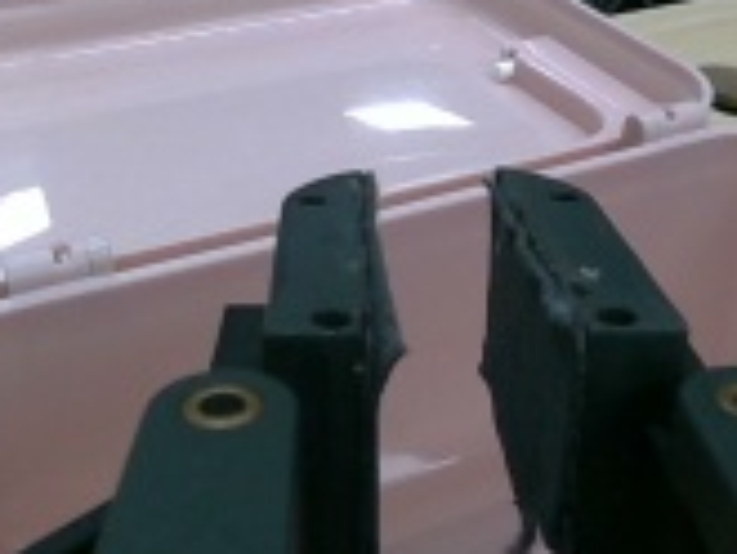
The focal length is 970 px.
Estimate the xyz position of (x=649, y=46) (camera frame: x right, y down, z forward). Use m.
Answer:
(0.083, -0.068, 0.282)

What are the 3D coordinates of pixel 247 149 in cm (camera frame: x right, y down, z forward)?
(-3.6, -3.9, 29.0)

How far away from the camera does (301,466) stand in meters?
0.072

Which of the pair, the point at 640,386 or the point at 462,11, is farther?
the point at 462,11

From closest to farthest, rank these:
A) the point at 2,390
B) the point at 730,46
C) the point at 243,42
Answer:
the point at 2,390, the point at 243,42, the point at 730,46

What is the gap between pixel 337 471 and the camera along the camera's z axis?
0.078m

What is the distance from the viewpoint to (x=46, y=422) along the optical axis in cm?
19.5

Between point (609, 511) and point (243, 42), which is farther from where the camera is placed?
point (243, 42)

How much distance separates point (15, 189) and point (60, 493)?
92 millimetres

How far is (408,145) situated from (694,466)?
232mm

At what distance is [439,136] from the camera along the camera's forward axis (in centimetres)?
29.7

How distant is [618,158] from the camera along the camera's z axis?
0.745ft

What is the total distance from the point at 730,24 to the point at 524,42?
283 millimetres

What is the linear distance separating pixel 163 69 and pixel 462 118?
0.102 m

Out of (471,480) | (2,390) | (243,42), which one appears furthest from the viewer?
(243,42)

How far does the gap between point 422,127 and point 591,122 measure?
0.170ft

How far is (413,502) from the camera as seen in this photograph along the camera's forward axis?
0.923ft

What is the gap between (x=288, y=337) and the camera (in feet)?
0.246

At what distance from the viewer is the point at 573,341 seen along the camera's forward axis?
76mm

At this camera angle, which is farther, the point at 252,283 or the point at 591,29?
the point at 591,29

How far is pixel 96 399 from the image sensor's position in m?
0.198

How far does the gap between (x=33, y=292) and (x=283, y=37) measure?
7.32 inches

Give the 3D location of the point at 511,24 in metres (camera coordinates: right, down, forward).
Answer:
(0.051, -0.090, 0.338)
